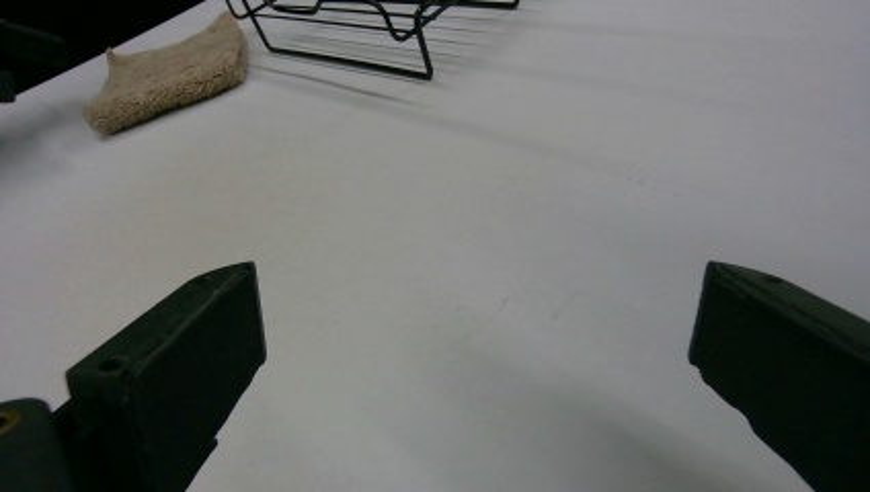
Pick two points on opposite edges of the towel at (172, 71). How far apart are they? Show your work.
Actual span ~ 13.5 cm
Endpoints: (93, 98), (245, 47)
Span in the image = sqrt((245 - 93)**2 + (98 - 47)**2) = 160 px
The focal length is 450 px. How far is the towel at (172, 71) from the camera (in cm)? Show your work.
Distance = focal length * actual span / span in the image = 450 * 13.5 / 160 = 38.0 cm
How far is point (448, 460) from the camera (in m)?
0.130
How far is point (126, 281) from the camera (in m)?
0.223
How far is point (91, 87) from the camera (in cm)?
45.7
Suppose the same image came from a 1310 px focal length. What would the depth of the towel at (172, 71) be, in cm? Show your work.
Distance = focal length * actual span / span in the image = 1310 * 13.5 / 160 = 110.5 cm
